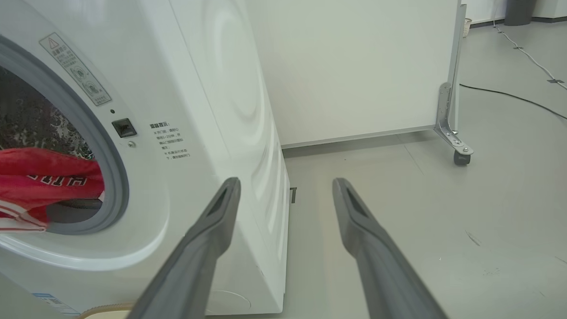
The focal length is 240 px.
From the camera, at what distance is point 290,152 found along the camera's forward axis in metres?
1.132

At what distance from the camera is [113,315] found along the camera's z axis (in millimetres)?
429

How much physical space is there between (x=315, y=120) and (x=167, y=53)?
723 mm

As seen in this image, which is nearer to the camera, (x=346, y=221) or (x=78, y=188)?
(x=346, y=221)

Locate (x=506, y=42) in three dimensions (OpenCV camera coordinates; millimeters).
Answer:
(1824, -961, 1975)

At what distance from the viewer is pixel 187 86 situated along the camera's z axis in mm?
250

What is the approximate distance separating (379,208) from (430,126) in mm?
426

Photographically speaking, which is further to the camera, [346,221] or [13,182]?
[13,182]

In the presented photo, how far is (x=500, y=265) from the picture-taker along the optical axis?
49.9cm

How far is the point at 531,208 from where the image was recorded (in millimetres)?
606

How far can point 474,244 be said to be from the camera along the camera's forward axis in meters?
0.557

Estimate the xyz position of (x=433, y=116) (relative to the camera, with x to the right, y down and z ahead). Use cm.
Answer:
(54.7, -15.8, 89.2)

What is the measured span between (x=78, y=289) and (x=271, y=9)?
875 mm

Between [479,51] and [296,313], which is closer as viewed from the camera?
[296,313]

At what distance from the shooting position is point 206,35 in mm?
319

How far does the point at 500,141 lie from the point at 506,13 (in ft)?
8.604

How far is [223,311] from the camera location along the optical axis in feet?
1.565
